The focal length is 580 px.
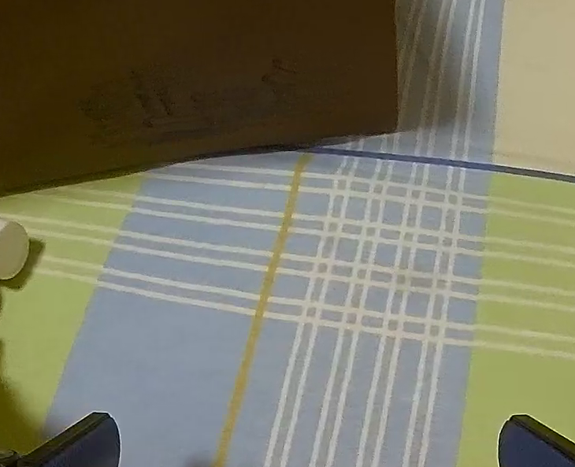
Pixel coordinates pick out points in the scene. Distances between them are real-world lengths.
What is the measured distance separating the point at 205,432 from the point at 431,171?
0.132 meters

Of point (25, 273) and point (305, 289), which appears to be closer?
point (305, 289)

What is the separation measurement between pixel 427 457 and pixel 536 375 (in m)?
0.047

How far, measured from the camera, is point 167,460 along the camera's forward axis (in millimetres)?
189

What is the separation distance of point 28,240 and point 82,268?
36mm

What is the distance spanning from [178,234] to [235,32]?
0.086m

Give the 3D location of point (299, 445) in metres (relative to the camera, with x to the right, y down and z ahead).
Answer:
(0.004, 0.069, 0.185)

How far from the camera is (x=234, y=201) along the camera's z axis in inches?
9.43

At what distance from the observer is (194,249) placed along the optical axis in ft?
0.760

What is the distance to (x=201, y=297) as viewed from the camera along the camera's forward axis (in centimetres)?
22.0

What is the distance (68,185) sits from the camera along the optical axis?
10.30 inches

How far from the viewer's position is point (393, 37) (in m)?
0.196

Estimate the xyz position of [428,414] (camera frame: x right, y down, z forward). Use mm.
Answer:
(46, 59, 182)

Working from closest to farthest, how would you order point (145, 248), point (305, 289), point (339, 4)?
point (339, 4), point (305, 289), point (145, 248)

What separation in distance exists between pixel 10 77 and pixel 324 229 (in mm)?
135

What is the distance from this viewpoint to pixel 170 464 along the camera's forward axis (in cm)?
18.8

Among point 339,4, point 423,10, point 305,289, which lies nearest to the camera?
point 339,4

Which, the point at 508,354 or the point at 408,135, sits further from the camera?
the point at 408,135

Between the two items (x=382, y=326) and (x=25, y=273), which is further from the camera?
(x=25, y=273)

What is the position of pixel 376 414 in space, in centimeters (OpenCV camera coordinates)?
(2.9, 5.9, 18.6)

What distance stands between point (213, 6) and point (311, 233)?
93 millimetres

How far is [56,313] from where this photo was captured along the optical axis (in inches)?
8.95

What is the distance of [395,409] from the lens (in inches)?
7.30
